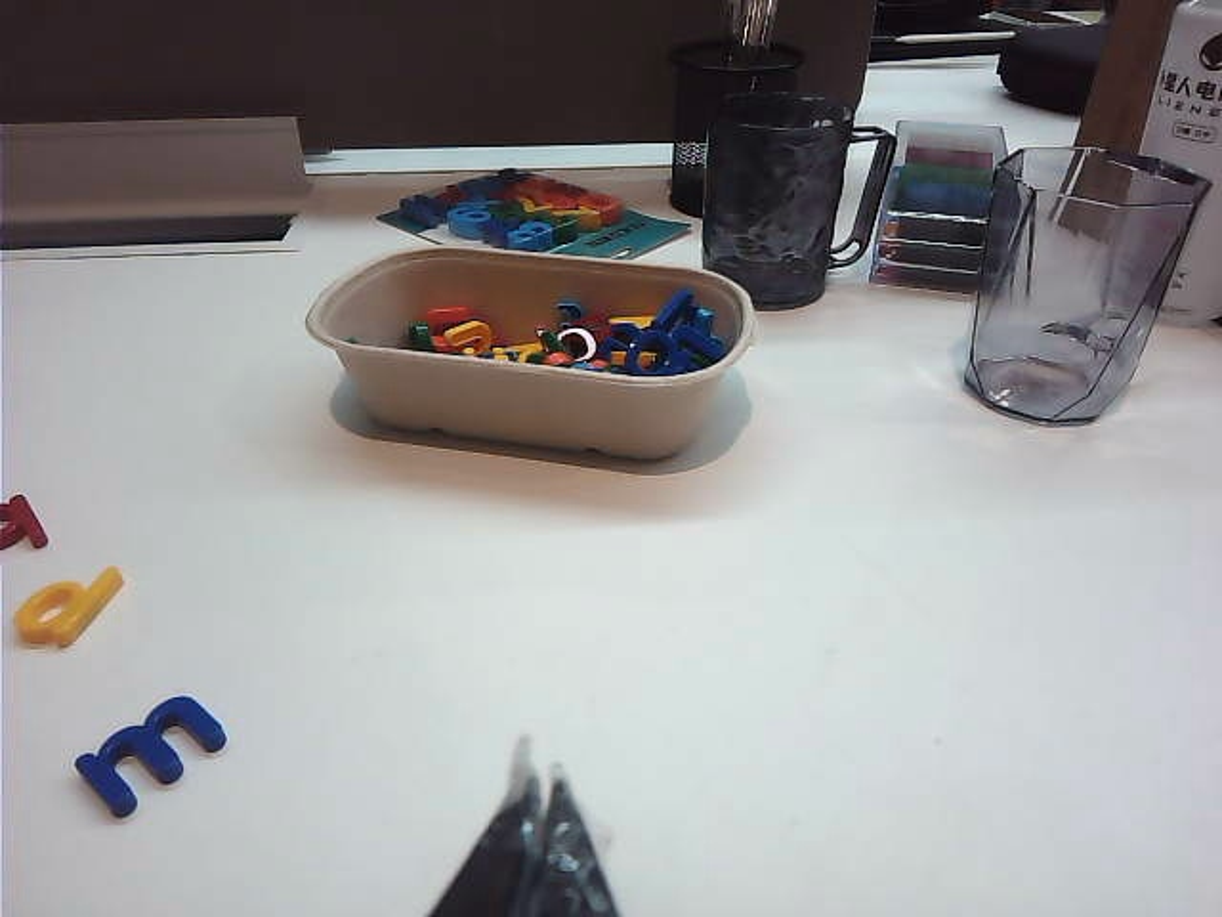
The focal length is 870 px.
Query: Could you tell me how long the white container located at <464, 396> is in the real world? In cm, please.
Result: 17.3 centimeters.
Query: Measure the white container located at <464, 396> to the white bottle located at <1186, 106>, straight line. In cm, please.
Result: Looks like 36.6 centimeters.
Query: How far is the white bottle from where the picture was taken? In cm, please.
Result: Estimated at 41.2 centimeters.
